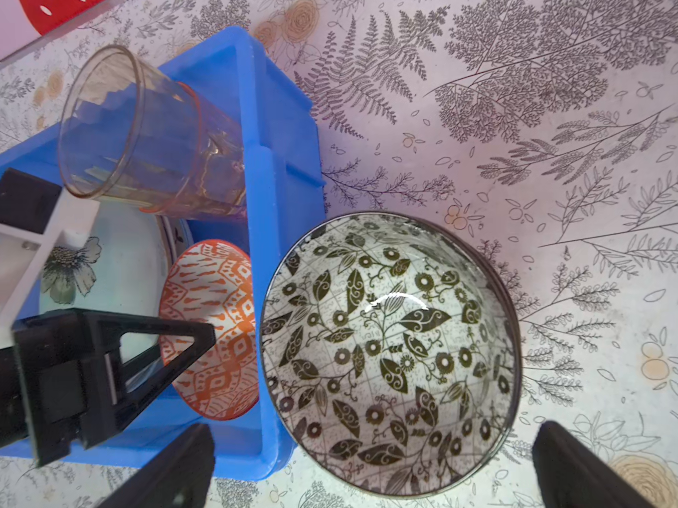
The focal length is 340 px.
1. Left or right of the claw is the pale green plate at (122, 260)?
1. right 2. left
2. left
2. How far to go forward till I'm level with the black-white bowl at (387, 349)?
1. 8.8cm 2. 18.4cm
1. 8.8cm
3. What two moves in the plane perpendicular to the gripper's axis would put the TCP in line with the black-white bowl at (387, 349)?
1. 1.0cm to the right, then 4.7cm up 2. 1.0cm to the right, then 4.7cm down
2. 1.0cm to the right, then 4.7cm down
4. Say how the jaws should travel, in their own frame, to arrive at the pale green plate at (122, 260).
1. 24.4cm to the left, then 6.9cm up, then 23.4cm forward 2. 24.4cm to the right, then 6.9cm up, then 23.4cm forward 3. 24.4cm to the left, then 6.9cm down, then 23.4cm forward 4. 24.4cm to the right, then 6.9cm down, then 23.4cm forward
3. 24.4cm to the left, then 6.9cm down, then 23.4cm forward
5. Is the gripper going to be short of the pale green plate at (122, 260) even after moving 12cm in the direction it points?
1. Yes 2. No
1. Yes
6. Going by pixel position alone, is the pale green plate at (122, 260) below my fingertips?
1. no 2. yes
1. no
